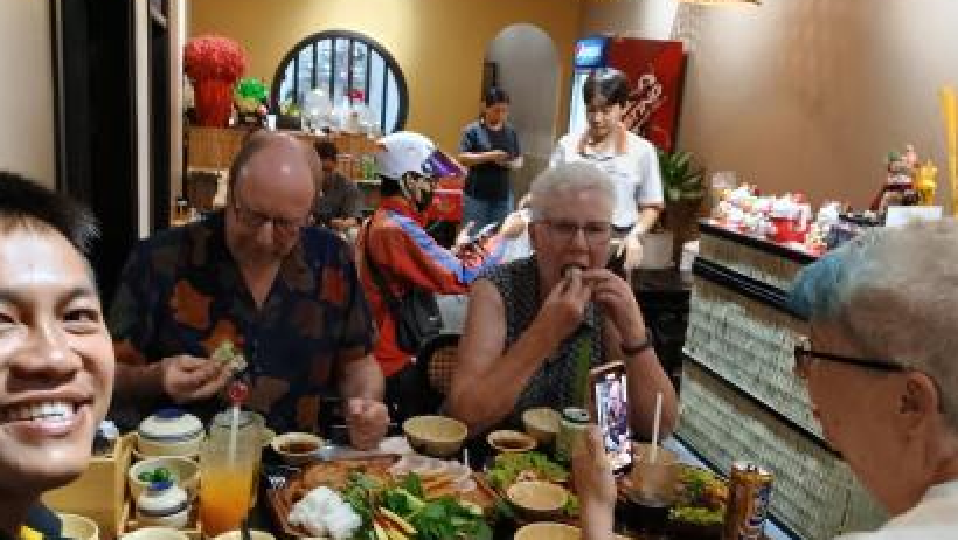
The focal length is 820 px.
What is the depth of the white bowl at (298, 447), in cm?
171.6
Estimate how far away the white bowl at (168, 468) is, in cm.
151.2
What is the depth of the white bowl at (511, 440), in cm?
181.9
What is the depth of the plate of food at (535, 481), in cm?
163.4
